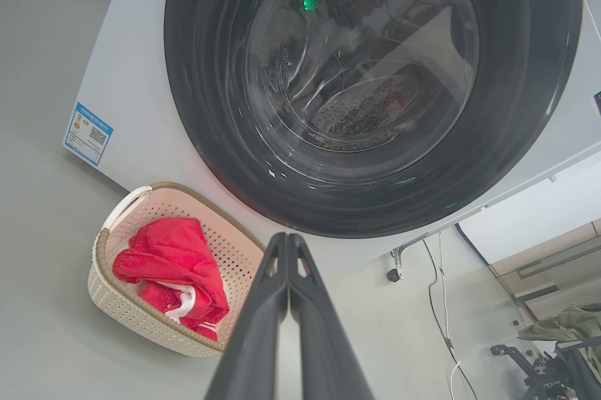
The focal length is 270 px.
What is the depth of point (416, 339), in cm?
106.6
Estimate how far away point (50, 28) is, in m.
0.63
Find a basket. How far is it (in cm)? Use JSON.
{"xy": [162, 200], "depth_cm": 45.7}
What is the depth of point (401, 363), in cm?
89.9
